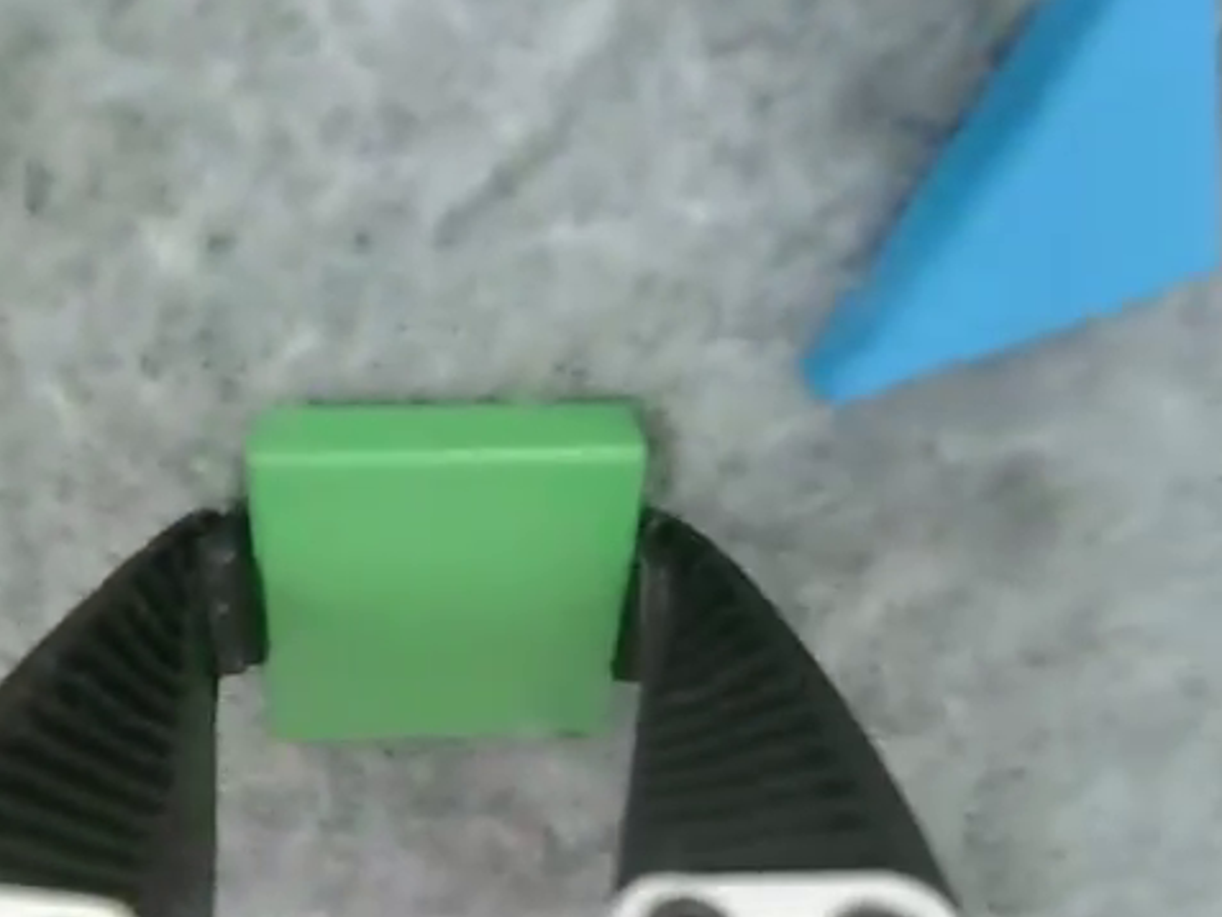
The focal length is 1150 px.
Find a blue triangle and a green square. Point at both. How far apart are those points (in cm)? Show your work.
Blue triangle: pixel (1056, 162), depth ≈ 9.0 cm
Green square: pixel (436, 575), depth ≈ 10.7 cm
Gap across the image ≈ 6.0 cm
Depth gap = 10.7 − 9.0 = 1.7 cm
Distance = √(gap across the image² + depth gap²) = √(6.0² + 1.7²) = 6.2 cm
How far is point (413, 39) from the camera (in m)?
0.095
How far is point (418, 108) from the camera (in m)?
0.098
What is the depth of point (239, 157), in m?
0.099
